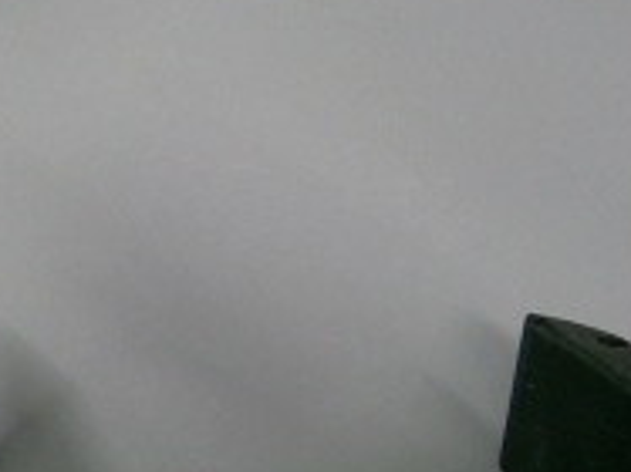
**Question:** Please estimate how far the surface at x=52, y=214 lies from the surface at x=592, y=21.
1. 3 in 2. 4 in 3. 2 in
**Answer:** 2. 4 in

**Question:** Is the surface at x=592, y=21 more in the foreground than the surface at x=42, y=328?
1. No 2. Yes
**Answer:** 1. No

**Question:** Estimate the camera's range to the surface at x=113, y=126. Round it.
**Answer:** 5 in

